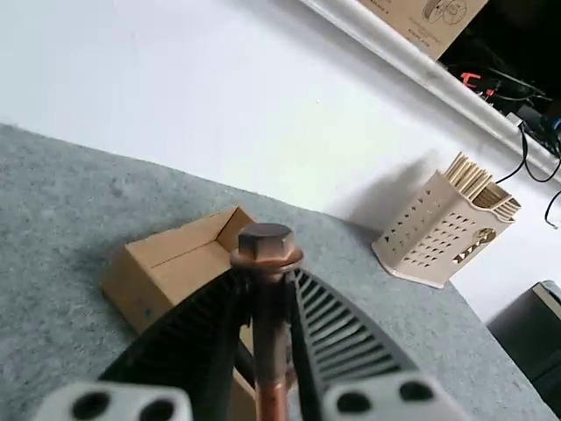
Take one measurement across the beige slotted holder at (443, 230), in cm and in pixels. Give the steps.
Physical span ≈ 13.5 cm
Edges: (411, 200), (474, 255)
Span in pixels = √((474 - 411)² + (255 - 200)²) = 84 px
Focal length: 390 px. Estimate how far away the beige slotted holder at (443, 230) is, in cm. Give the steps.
Depth = focal length · physical span / span in pixels = 390 · 13.5 / 84 = 62.7 cm
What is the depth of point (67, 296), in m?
0.290
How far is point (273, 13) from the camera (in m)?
0.418
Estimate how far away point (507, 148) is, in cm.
69.0
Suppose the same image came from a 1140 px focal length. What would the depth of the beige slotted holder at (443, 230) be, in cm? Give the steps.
Depth = focal length · physical span / span in pixels = 1140 · 13.5 / 84 = 183.2 cm
